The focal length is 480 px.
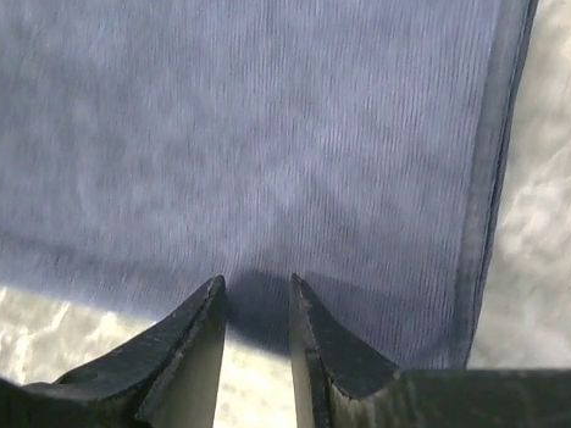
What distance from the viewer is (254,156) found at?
0.149 metres

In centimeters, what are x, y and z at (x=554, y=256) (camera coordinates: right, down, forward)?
(7.9, 1.3, 14.1)

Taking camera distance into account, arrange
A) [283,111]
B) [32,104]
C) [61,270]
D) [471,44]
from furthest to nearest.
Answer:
1. [61,270]
2. [32,104]
3. [283,111]
4. [471,44]

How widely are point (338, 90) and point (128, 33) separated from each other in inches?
2.73

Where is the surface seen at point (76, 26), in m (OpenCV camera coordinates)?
(-0.068, -0.061, 0.155)

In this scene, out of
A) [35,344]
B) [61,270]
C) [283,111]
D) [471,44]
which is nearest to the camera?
[471,44]

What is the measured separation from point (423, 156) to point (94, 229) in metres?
0.120

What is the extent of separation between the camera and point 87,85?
159mm

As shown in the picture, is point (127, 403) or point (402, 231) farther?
point (402, 231)

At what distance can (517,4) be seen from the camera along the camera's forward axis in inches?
4.64

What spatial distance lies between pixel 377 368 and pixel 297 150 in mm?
79

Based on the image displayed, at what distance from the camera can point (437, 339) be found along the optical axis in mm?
151

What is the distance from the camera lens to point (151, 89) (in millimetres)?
153

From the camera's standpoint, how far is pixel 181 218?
164 millimetres

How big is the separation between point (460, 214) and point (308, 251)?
0.154ft

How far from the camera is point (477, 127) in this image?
5.06 inches

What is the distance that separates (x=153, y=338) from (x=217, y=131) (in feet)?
0.249

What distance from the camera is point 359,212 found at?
144 mm

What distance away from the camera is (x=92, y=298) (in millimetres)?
195

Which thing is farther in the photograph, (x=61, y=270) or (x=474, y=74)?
(x=61, y=270)

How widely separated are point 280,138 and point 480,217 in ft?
0.203

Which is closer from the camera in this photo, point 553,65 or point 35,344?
point 553,65

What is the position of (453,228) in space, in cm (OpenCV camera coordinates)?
(4.8, 0.4, 13.9)
